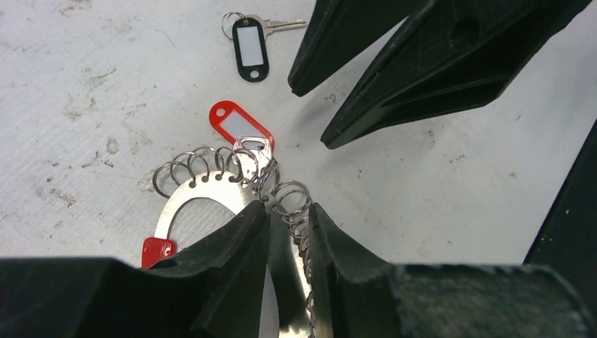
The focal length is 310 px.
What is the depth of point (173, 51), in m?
0.207
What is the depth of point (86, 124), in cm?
18.6
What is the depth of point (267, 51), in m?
0.219
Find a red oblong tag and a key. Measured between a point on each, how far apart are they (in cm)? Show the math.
Red oblong tag: at (233, 122), depth ≈ 20.1 cm
Key: at (274, 26), depth ≈ 22.4 cm
Offset across the image ≈ 7.9 cm
Depth offset = 22.4 - 20.1 = 2.3 cm
Distance = √(offset across the image² + depth offset²) = √(7.9² + 2.3²) = 8.2 cm
